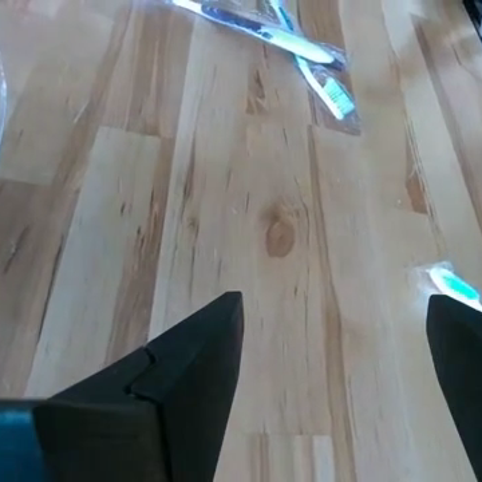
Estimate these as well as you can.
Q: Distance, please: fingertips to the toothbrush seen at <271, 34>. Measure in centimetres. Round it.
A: about 29cm
